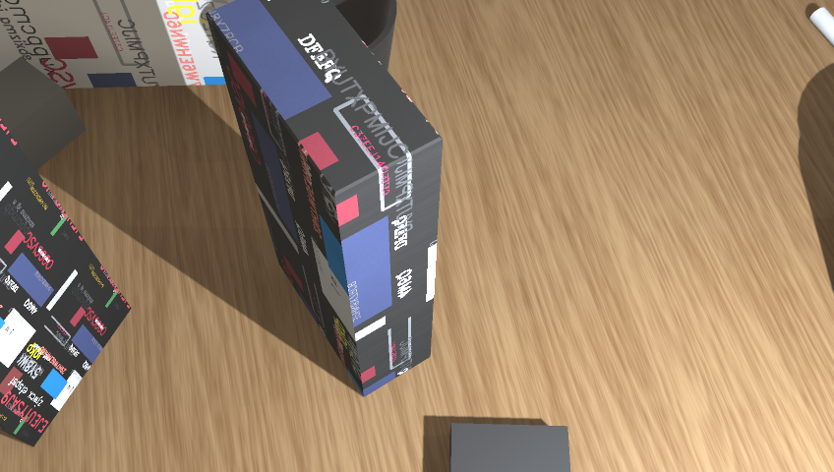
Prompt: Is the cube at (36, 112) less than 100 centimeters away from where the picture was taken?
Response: Yes

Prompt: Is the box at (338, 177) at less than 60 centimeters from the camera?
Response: Yes

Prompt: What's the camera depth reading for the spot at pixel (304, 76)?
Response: 26.8 centimeters

